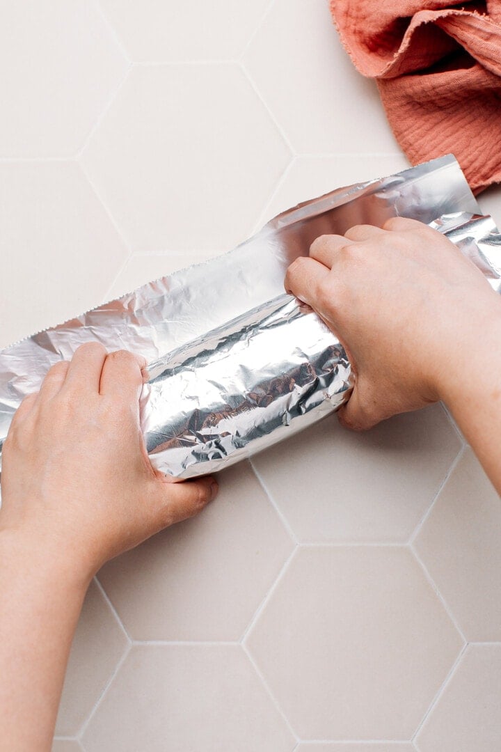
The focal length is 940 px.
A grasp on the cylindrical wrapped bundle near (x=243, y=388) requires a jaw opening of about 9 cm.
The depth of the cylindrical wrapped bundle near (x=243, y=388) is 65 cm.
